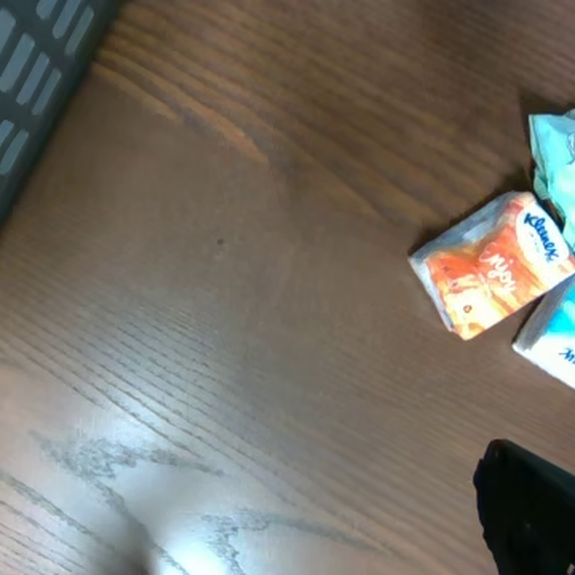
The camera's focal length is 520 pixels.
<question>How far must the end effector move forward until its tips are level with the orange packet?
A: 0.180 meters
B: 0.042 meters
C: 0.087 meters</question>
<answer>A</answer>
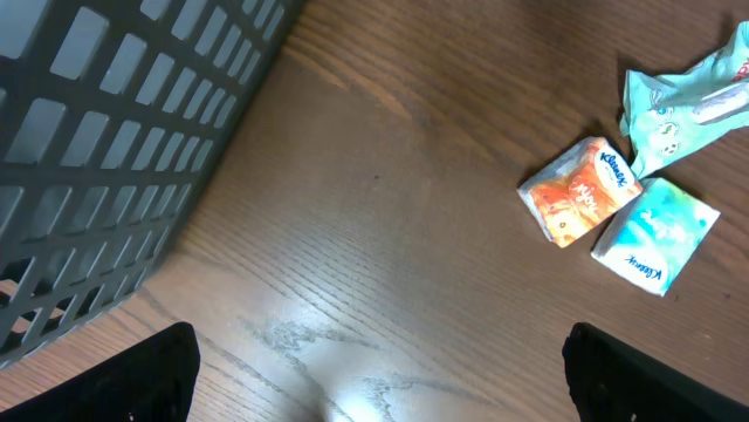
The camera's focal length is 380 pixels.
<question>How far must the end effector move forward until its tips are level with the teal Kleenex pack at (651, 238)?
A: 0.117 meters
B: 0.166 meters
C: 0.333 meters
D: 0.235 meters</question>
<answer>B</answer>
